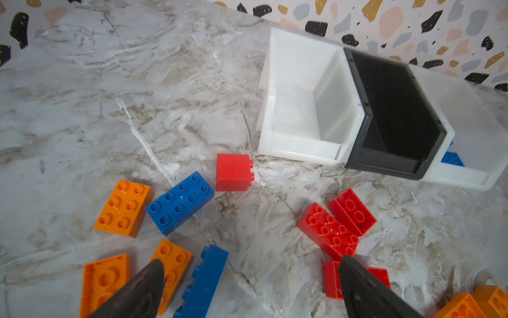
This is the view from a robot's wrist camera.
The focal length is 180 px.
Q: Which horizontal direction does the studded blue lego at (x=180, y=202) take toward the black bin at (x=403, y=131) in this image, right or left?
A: right
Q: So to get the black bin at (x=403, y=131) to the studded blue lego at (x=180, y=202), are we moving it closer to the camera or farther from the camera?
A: closer
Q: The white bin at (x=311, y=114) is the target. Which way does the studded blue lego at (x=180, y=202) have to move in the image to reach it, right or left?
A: right
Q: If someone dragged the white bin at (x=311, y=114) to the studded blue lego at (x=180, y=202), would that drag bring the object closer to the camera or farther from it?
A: closer
